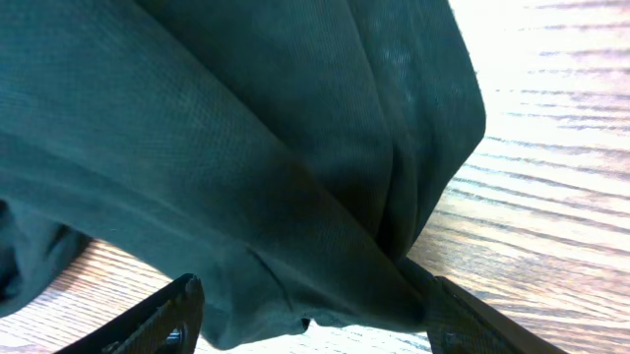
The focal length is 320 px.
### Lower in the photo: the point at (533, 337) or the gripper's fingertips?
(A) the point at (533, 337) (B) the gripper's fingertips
(A)

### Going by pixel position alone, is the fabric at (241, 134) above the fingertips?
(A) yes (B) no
(A)

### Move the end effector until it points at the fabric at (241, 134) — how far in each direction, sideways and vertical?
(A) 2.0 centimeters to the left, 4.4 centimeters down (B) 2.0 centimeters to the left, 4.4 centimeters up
(B)

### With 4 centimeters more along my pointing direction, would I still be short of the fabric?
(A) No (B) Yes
(A)

